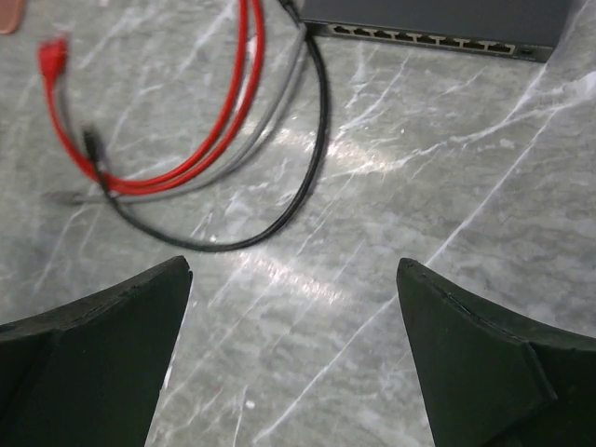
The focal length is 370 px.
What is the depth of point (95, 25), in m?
0.356
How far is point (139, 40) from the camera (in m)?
0.337
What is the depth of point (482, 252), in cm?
23.8
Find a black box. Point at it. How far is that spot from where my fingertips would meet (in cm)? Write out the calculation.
Where the fingertips would meet: at (291, 267), depth ≈ 14.9 cm
Black box: at (506, 28), depth ≈ 20.7 cm
Ahead = object depth - fingertip depth = 20.7 - 14.9 = 5.8 cm
Right of the fingertips ≈ 12.0 cm
Down from the fingertips ≈ -12.9 cm
Total distance = √(ahead² + right² + down²) = √(5.8² + 12.0² + (-12.9)²) = 18.5 cm
